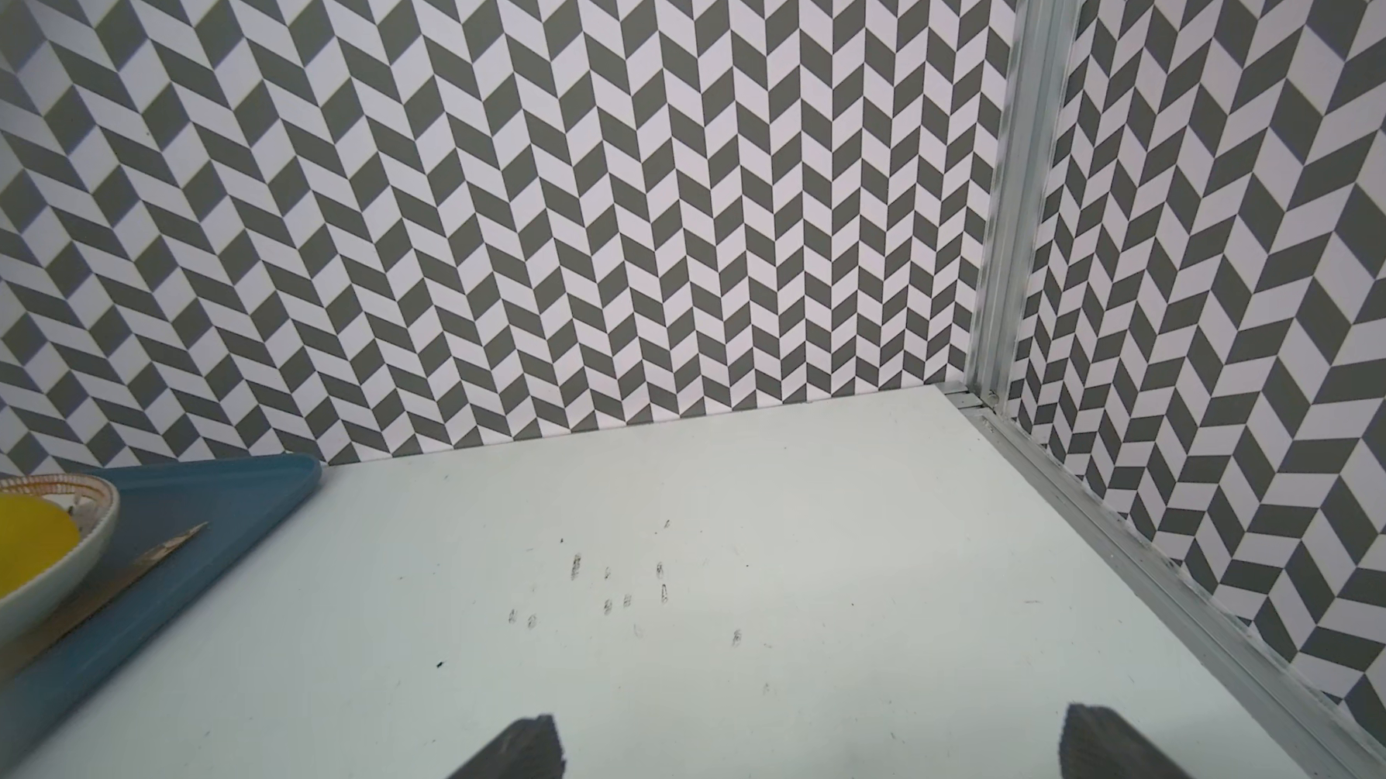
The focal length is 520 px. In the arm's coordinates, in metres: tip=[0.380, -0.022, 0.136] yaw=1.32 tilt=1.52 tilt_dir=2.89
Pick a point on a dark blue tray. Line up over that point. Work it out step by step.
Dark blue tray: pixel (191, 560)
Going straight down, the gripper lands: below the picture
Error right in the picture: about -0.358 m
Error up in the picture: about 0.186 m
Picture right, in the arm's axes = (cos(yaw), sin(yaw)) = (cos(1.32), sin(1.32)) = (0.248, 0.969)
Picture up, in the arm's axes = (-sin(yaw), cos(yaw)) = (-0.969, 0.248)
Move = error right * picture right + error up * picture up = -0.358 * (0.248, 0.969) + 0.186 * (-0.969, 0.248) = (-0.269, -0.301) m
New position = tip + move = (0.380, -0.022) + (-0.269, -0.301) = (0.111, -0.323) m
Length of the move = sqrt((-0.269)^2 + (-0.301)^2) = 0.404 m
Lined up already (within 0.02 m)? 0.404 >= 0.02, so no
